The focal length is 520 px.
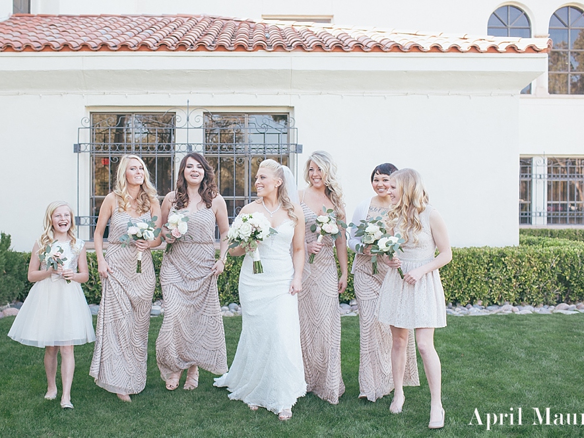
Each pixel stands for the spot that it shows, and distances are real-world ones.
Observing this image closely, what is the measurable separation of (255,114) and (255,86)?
50 centimetres

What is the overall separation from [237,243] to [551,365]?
149 inches

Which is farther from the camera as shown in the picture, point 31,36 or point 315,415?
point 31,36

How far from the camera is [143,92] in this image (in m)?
9.03

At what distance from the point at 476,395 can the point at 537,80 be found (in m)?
14.9

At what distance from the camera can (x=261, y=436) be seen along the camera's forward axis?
4040 millimetres

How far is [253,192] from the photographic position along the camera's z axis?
945 cm

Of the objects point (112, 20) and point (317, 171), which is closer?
point (317, 171)

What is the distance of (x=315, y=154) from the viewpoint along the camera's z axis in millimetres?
4867

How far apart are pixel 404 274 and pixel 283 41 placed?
634 cm

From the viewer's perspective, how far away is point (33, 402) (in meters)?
4.65

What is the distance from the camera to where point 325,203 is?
4.95m

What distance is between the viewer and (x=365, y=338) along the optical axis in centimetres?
478

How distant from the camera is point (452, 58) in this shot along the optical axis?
897 cm

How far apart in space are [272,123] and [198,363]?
5.32 meters

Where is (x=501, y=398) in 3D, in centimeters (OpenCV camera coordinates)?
(192, 165, 482)

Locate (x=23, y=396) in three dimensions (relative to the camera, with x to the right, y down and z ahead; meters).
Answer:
(-2.50, 1.65, 4.81)

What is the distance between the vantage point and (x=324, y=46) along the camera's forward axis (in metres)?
8.92

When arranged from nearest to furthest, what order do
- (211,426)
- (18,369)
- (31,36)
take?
(211,426), (18,369), (31,36)

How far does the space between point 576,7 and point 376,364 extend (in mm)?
17457

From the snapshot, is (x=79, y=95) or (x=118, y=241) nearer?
(x=118, y=241)

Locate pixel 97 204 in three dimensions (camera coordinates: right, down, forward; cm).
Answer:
(-347, -25, 924)

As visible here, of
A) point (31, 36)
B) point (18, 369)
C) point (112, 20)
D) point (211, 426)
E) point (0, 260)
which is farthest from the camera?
point (112, 20)
